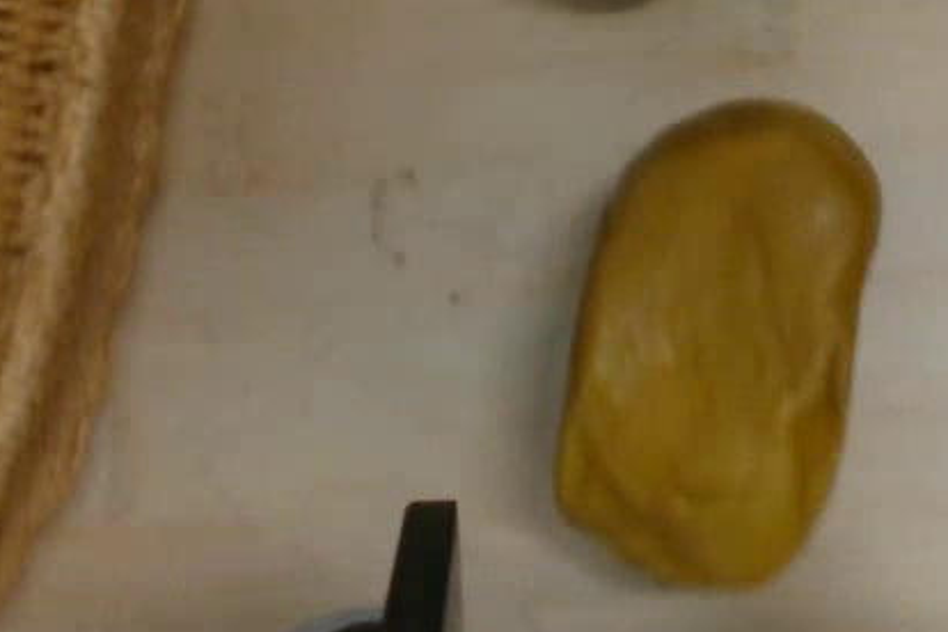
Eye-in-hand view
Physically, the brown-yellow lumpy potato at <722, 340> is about 10 cm in length.
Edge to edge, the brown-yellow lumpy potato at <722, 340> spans 5 cm.
